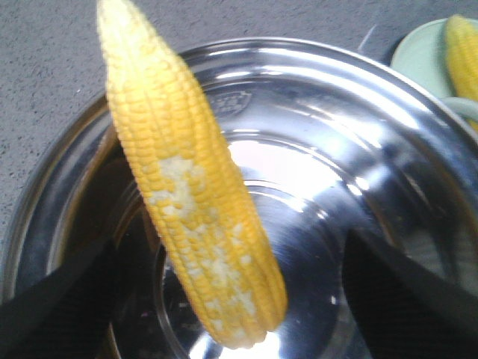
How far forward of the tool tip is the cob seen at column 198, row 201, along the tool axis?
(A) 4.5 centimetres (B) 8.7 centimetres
A
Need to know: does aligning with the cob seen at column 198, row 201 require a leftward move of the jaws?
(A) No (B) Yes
B
